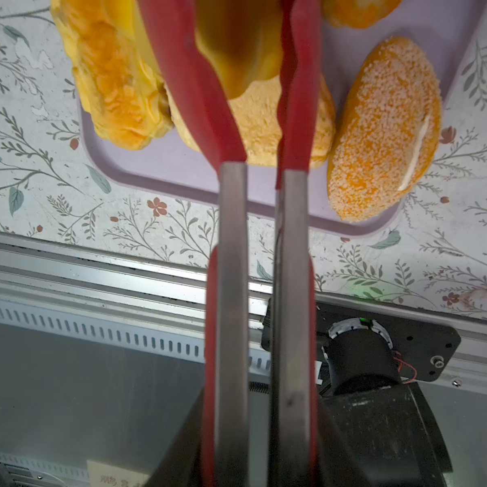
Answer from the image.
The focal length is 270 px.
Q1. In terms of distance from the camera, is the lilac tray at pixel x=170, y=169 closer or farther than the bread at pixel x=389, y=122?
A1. farther

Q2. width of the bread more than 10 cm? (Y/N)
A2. N

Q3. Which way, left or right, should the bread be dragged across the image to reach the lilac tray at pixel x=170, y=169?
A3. left

